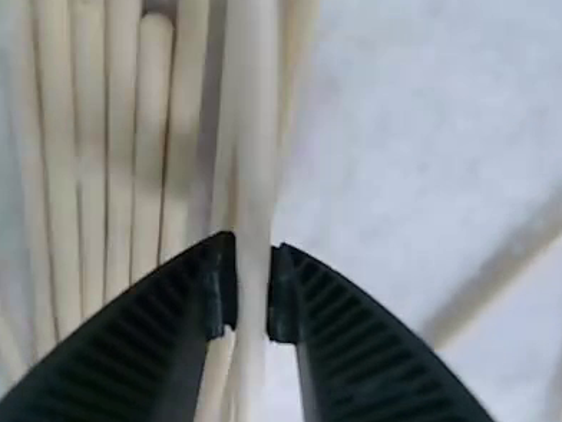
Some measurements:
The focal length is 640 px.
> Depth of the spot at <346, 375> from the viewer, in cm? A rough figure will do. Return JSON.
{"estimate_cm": 10}
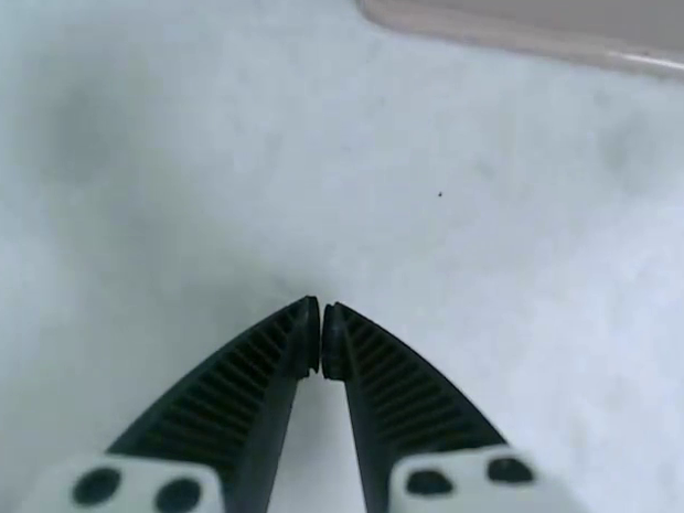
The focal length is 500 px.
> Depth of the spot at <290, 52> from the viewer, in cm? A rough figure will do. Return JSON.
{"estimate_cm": 17}
